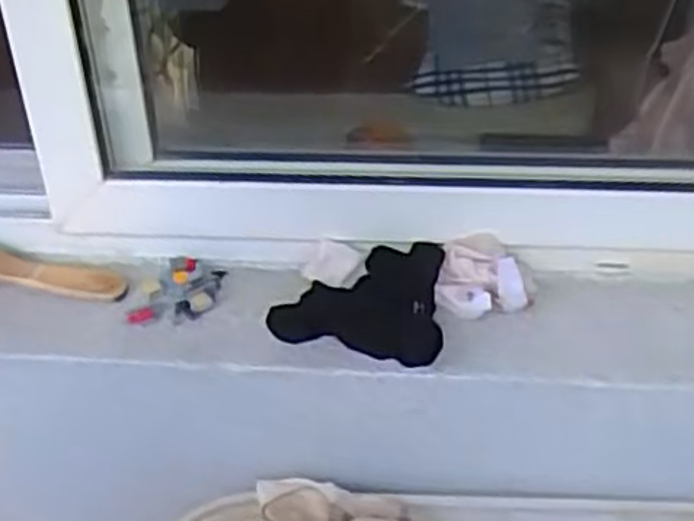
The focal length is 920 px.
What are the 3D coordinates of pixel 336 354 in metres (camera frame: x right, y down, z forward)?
(-0.009, 0.083, 0.817)

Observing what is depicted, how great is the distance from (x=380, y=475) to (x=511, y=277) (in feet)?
0.72

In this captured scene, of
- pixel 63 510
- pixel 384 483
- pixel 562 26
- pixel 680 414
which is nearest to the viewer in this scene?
pixel 680 414

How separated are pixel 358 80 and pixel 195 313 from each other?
146.5cm

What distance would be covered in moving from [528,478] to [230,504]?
272 millimetres

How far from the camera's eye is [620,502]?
83.7 cm

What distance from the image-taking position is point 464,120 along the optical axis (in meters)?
2.06

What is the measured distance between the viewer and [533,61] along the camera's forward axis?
2.00 metres

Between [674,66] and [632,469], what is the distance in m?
0.63

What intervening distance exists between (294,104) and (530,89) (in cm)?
54.5

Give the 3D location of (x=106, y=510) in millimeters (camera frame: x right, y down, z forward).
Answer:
(-250, 260, 955)

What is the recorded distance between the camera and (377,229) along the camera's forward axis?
859mm

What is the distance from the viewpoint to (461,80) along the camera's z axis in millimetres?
2022

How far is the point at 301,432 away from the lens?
2.772 feet

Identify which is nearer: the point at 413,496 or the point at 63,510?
the point at 413,496

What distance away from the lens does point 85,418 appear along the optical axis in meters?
0.88

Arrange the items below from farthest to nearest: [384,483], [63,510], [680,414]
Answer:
[63,510] → [384,483] → [680,414]

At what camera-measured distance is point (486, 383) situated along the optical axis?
0.79 m

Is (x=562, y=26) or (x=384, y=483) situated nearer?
(x=384, y=483)

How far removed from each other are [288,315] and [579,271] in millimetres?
281

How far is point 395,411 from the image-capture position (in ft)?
2.67

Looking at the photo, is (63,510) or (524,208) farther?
(63,510)

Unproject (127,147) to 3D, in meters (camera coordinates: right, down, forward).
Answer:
(-0.207, -0.106, 0.865)
